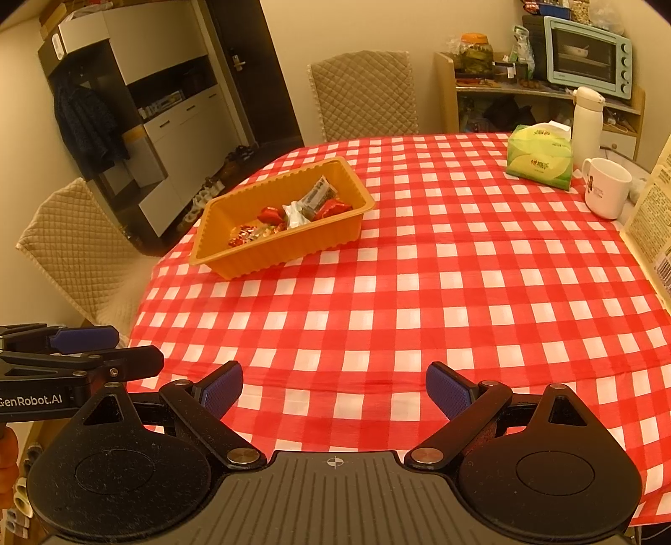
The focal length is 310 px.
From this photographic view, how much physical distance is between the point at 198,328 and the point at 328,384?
0.220 m

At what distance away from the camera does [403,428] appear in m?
0.269

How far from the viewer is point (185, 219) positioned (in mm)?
2257

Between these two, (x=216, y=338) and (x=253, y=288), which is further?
(x=253, y=288)

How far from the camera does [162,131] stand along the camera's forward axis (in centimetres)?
198.1

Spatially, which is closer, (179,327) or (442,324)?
(442,324)

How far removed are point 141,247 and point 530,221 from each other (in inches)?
97.66

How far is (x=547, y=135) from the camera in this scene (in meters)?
0.425

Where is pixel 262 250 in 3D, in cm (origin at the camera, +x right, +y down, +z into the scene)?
(-10.1, -5.7, 43.4)

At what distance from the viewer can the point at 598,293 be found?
30.1 cm

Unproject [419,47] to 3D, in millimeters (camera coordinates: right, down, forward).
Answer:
(380, -1088, 1060)

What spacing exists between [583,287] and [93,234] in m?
1.611

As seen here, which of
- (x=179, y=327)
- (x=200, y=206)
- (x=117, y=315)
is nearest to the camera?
(x=179, y=327)

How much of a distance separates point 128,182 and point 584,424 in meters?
2.897

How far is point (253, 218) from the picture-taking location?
58.1cm

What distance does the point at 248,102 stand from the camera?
2.859m

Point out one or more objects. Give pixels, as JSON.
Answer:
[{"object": "white ceramic mug", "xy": [606, 189]}]

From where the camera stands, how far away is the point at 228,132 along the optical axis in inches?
111.95
